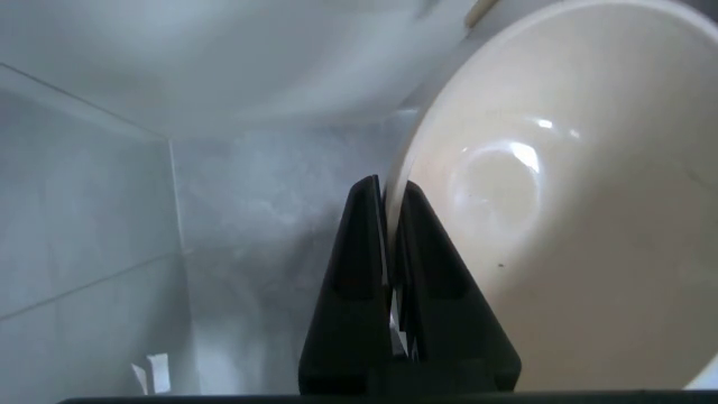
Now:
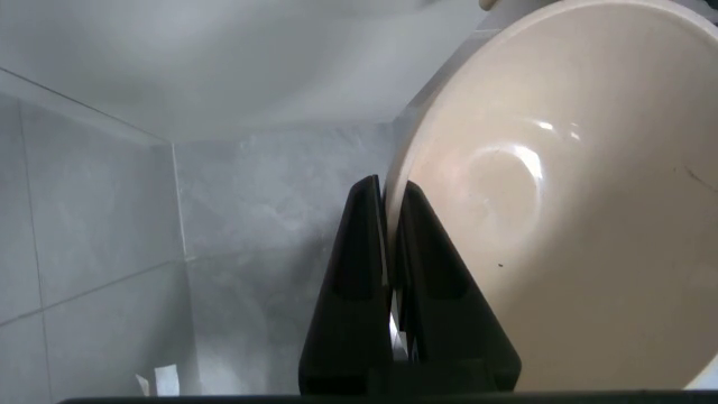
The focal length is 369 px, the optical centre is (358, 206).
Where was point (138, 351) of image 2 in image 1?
[137, 341]
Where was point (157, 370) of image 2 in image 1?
[153, 361]
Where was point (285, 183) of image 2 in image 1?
[280, 178]
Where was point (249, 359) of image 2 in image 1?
[245, 349]
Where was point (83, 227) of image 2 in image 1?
[83, 223]
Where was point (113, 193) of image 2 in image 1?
[112, 189]
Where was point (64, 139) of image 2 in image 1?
[63, 139]
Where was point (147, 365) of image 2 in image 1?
[142, 353]
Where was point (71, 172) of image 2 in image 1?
[70, 170]
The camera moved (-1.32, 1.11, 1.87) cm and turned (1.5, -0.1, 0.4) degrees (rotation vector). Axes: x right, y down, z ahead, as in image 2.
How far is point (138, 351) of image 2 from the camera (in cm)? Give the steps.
Match in image 1: (137, 341)
Lens distortion: small
Without the rotation = (137, 341) rotated by (-1.5, 0.1, -0.4) degrees = (137, 353)
Shift in y = 353 - 351 = 2 px, too small to triangulate
Depth by eye ≈ 56.2 cm
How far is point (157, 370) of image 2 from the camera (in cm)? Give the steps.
Match in image 1: (153, 361)
Lens distortion: small
Without the rotation = (153, 361) rotated by (-1.5, 0.1, -0.4) degrees = (153, 374)
Shift in x = 153 - 157 = -4 px, too small to triangulate
Depth by eye ≈ 61.6 cm
